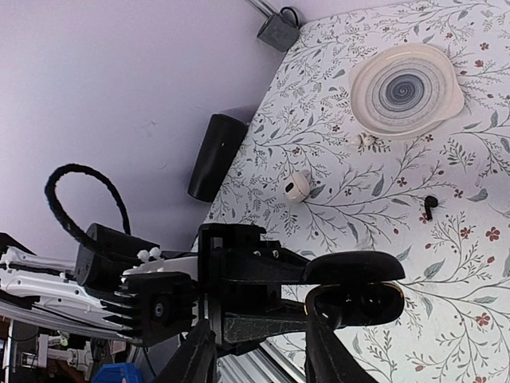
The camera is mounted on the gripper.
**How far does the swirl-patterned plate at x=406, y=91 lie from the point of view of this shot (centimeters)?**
approx. 36.0 centimeters

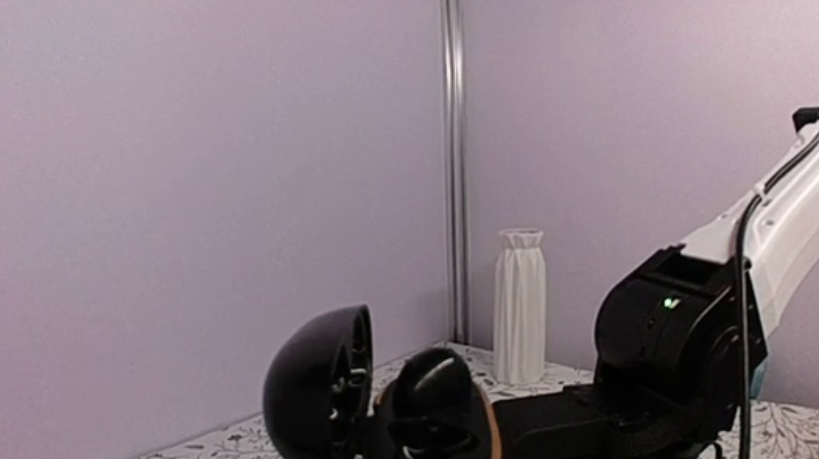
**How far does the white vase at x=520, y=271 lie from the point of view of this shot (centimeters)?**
approx. 78.5 centimeters

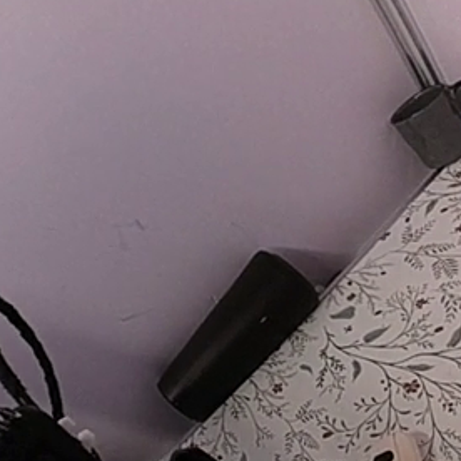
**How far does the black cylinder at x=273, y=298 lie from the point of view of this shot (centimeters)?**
approx. 65.1 centimeters

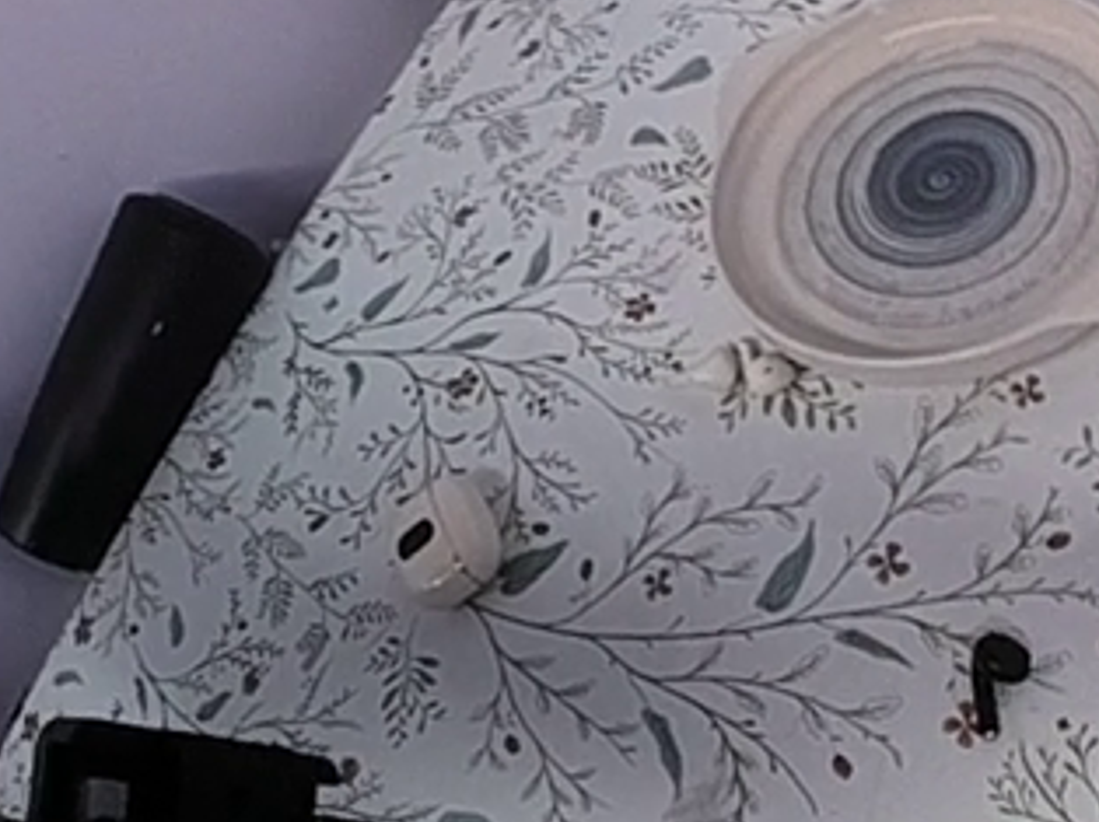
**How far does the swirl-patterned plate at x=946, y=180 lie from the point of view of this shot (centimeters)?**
approx. 40.1 centimeters

